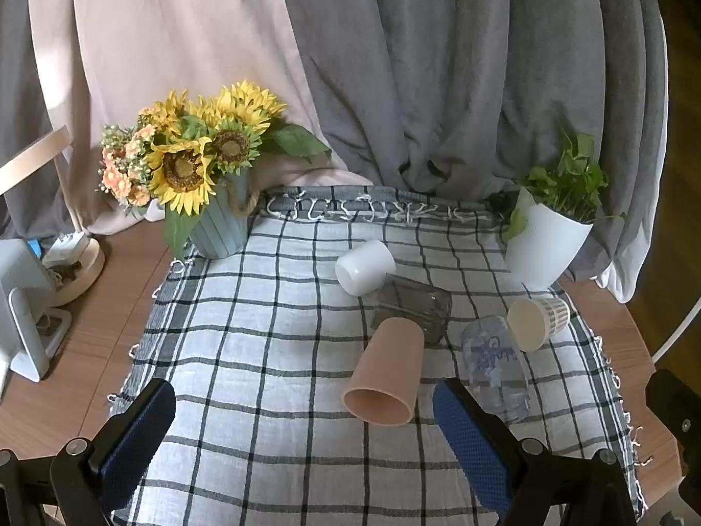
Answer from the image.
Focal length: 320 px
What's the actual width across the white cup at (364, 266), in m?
0.083 m

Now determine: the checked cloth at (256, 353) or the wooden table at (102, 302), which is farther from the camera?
the wooden table

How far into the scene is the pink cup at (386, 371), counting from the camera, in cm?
28.7 cm

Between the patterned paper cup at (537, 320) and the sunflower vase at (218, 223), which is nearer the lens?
the patterned paper cup

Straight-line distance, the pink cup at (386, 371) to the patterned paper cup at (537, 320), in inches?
9.0 in

